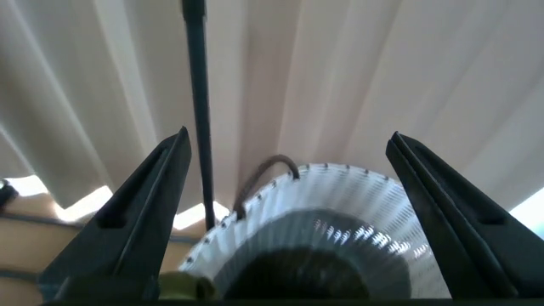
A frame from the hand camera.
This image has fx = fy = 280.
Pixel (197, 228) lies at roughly 840 millimeters from the camera.
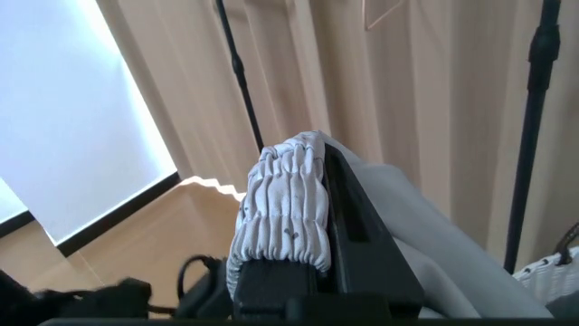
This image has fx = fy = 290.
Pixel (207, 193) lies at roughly 1754 millimeters from the camera.
